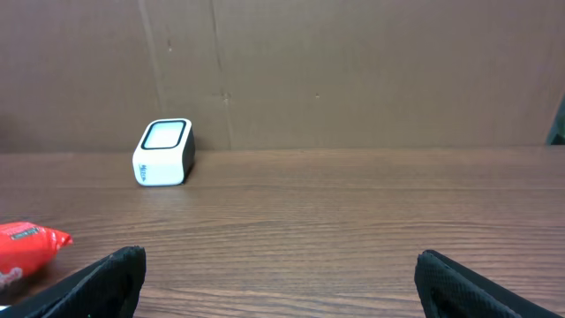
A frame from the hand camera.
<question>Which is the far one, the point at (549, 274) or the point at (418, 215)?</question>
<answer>point at (418, 215)</answer>
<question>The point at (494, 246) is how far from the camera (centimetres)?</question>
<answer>34.4</answer>
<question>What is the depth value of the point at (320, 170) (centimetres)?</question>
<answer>54.4</answer>
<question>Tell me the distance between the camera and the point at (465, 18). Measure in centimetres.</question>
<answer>50.2</answer>
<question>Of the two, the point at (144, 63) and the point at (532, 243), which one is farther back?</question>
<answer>point at (144, 63)</answer>
